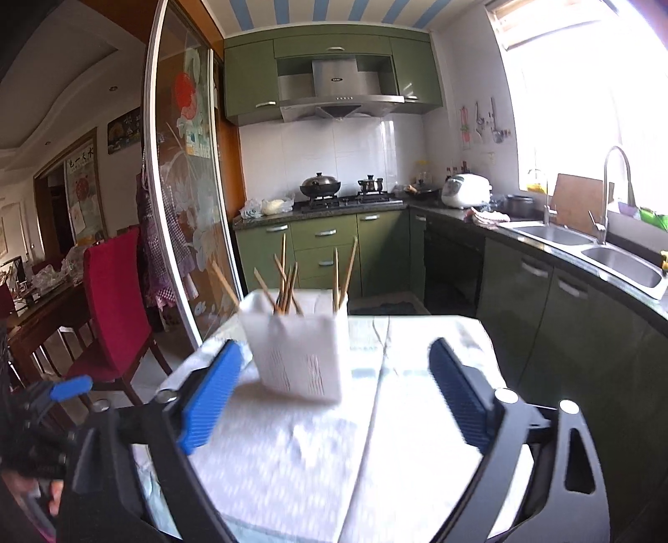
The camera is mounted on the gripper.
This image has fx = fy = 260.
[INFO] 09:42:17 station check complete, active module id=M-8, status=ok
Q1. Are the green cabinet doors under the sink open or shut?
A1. Shut

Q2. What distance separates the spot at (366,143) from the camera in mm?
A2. roughly 2077mm

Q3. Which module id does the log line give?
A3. M-8

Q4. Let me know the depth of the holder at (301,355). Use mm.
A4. roughly 313mm

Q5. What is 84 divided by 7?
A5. 12

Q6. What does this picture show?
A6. It shows a gripper reaching toward a white container of wooden sticks on a cloth-covered table in a home kitchen.

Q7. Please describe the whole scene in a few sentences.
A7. A kitchen with green cabinets, a gas stove under a range hood, and a double sink beneath a bright window. In front, a white container with wooden sticks in it stands on a table with a pale cloth, between two dark gripper fingers with blue pads. To the left, past a glass panel, there is a red chair beside a dining table.

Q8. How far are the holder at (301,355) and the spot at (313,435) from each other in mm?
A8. roughly 108mm

